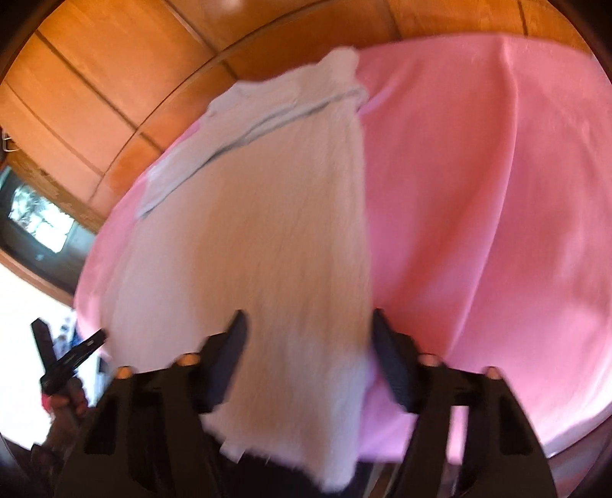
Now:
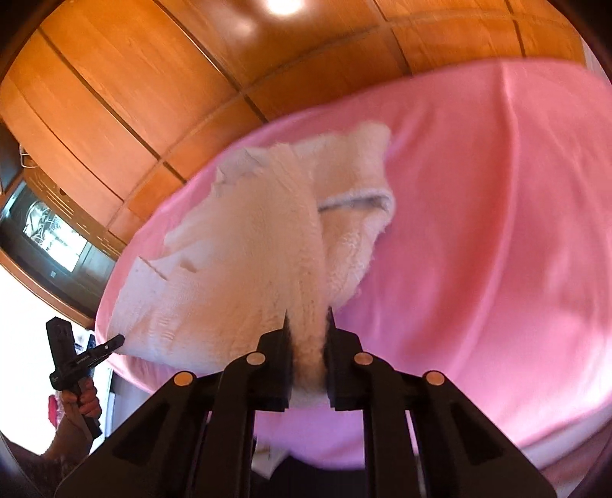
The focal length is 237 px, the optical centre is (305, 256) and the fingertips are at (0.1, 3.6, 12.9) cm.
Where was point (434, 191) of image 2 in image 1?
[419, 141]
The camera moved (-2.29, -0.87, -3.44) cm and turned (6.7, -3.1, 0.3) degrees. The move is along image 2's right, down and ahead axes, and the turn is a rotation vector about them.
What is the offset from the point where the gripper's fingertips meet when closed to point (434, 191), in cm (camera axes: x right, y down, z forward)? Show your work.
Same point in image 1: (419, 141)
Lens distortion: too large to triangulate
Estimated depth ≈ 19.0 cm
Right of the camera ≈ 11.9 cm
Down from the camera ≈ -6.0 cm
Offset = (right, down, depth) - fingertips = (11.9, -6.0, 19.0) - (0.1, 3.6, 12.9) = (11.8, -9.6, 6.1) cm
Between the fingers? no
